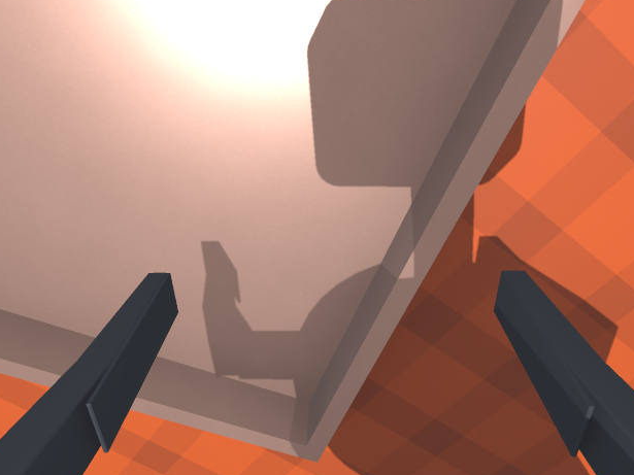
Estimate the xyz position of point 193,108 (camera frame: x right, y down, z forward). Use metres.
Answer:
(-0.031, -0.032, 0.110)

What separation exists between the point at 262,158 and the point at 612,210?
9.6cm

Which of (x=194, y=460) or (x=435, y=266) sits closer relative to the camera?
(x=435, y=266)

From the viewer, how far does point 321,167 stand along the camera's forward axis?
0.116 meters

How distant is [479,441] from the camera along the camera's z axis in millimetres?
164

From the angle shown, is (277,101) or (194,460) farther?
(194,460)

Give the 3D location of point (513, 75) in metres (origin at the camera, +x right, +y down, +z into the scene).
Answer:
(0.039, -0.032, 0.088)

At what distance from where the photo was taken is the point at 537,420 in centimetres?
15.8

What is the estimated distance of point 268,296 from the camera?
0.134 m

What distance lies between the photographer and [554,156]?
11.6 cm

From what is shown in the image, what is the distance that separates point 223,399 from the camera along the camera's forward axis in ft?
0.463

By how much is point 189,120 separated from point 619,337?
0.474ft

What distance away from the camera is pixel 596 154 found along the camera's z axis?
4.53 inches

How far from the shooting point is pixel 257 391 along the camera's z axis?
5.86 inches

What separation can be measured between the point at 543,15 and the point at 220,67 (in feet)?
0.226

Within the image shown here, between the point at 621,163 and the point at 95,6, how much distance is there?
13.4 centimetres

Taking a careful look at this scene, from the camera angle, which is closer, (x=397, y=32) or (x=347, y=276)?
(x=397, y=32)
